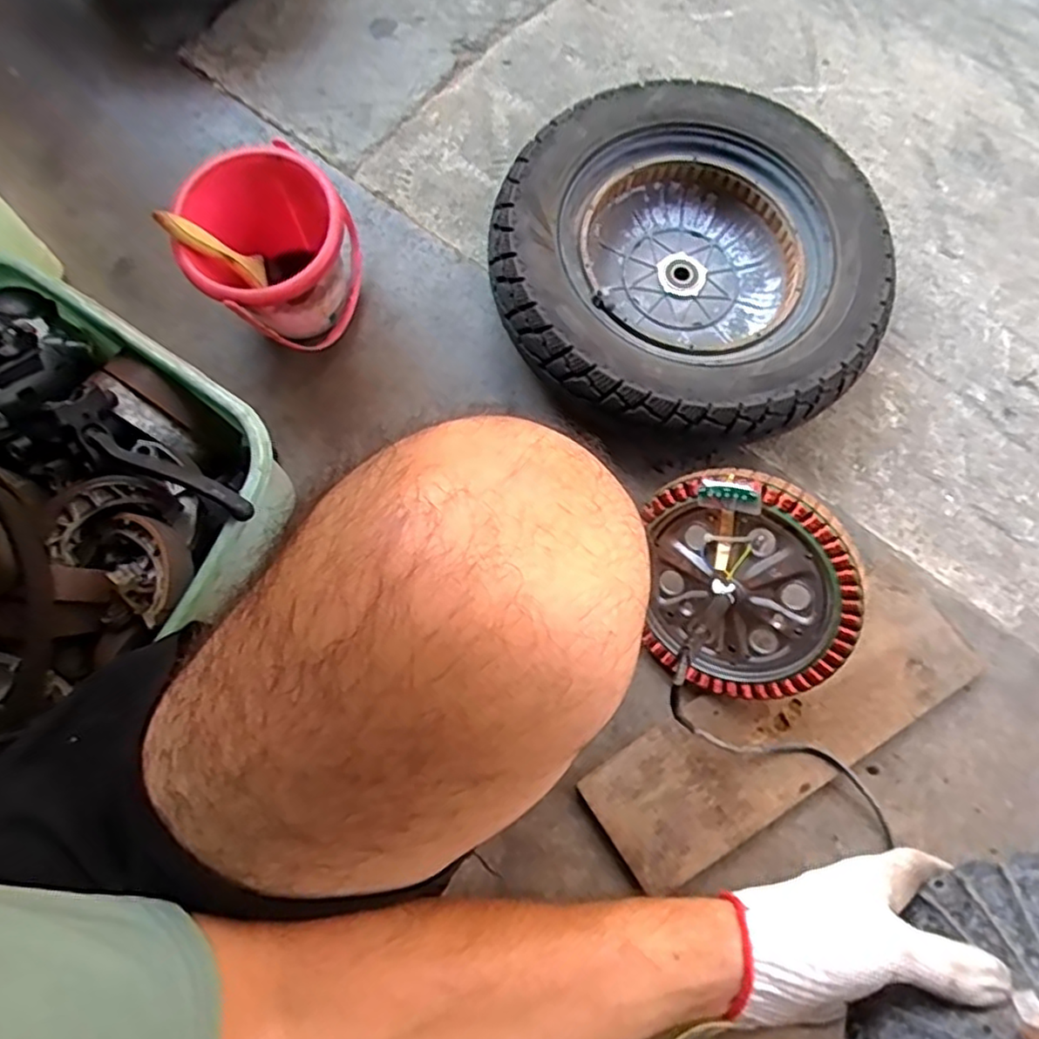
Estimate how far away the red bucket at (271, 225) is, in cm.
63.5
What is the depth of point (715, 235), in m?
0.615
